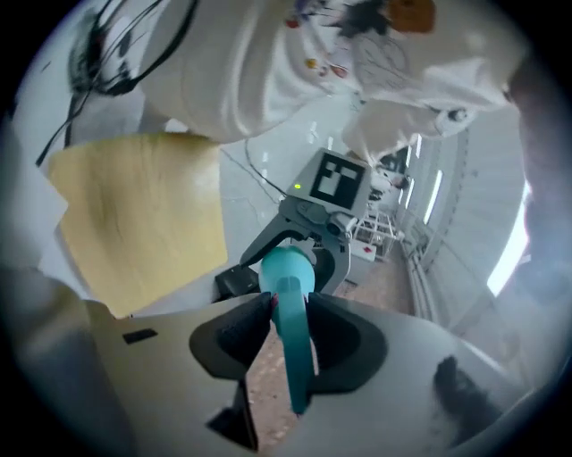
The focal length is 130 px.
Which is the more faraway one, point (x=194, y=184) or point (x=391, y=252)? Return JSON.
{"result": "point (x=391, y=252)"}
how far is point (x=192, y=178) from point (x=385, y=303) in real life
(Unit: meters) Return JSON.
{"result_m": 2.65}
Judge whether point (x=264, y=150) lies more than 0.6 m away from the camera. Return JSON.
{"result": true}
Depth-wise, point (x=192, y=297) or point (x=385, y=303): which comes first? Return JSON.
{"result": "point (x=192, y=297)"}
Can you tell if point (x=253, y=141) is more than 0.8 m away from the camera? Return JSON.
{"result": true}
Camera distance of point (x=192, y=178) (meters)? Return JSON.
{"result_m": 0.43}
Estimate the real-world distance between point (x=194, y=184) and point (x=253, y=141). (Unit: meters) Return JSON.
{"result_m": 1.20}
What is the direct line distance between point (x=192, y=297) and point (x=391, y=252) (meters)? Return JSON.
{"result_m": 4.46}
